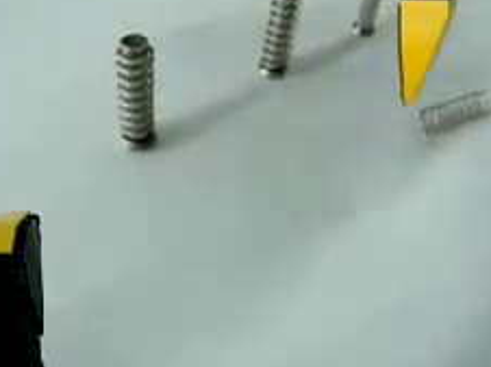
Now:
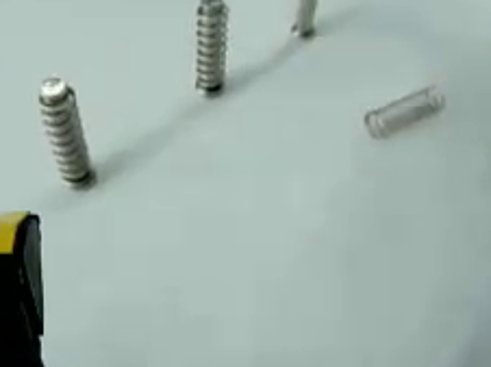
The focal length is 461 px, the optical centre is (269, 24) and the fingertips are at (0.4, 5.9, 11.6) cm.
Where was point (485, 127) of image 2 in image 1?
out of view
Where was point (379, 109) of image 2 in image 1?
[434, 106]
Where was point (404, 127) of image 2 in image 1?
[456, 127]
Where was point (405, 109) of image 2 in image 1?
[459, 109]
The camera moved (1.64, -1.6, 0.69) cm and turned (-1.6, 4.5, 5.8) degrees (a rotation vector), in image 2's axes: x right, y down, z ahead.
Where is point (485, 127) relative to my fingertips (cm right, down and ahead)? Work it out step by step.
In image 1: out of view, so can't triangulate
Depth ≈ 24.6 cm
Right of the camera ≈ 12.8 cm
Down from the camera ≈ 6.1 cm
Offset = (right, down, depth) - fingertips = (12.8, 6.1, 24.6) - (0.4, 5.9, 11.6) = (12.4, 0.2, 13.0) cm
Between the fingers? no
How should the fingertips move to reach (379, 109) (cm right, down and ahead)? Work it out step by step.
In image 1: (434, 106)
Lens distortion: significant, but it mostly cancels in the depth
With the camera's turn undone = (434, 106) rotated by (1.6, -4.5, -5.8) degrees = (400, 76)
Parallax in y = 76 - 109 = -33 px
Pixels from centre = 76 - 24 = 52 px
Depth = (focal length · move down - pixels from centre · move ahead) / parallax = (461 · (-1.6) - 52 · 0.69) / (-33) = (-737.6 - 35.88) / (-33) = -773.48 / (-33) = 23.4 cm
Right of the camera ≈ 5.8 cm
Down from the camera ≈ 4.5 cm
Offset = (right, down, depth) - fingertips = (5.8, 4.5, 23.4) - (0.4, 5.9, 11.6) = (5.4, -1.4, 11.8) cm
Between the fingers? no
